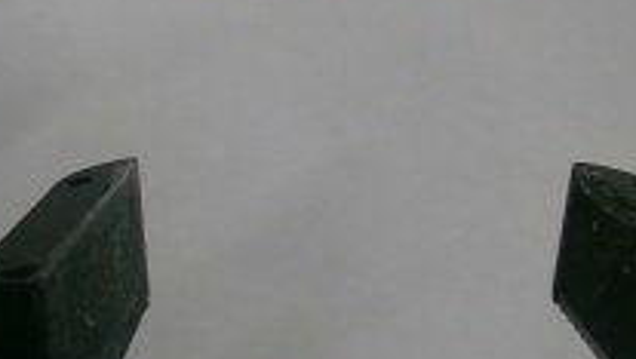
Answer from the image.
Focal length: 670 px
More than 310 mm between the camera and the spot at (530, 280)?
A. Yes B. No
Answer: B.
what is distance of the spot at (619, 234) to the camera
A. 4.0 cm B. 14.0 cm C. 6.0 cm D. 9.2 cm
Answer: D.
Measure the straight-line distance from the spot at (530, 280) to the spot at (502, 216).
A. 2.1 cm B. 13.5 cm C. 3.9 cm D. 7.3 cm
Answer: A.
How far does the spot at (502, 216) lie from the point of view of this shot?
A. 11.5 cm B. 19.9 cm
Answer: B.
